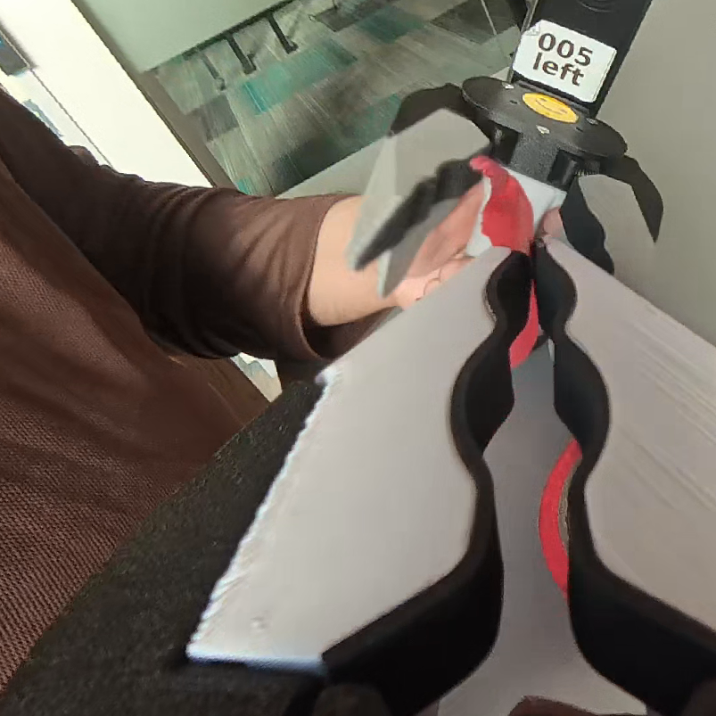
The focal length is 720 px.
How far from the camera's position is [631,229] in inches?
9.10

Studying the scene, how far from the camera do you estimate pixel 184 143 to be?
80.98 inches

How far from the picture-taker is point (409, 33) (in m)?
4.227

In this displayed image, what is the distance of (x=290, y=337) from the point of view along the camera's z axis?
1.371 ft

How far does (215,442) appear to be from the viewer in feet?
1.051

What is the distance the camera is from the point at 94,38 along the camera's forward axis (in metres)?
1.843

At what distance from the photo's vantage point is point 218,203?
0.430 metres
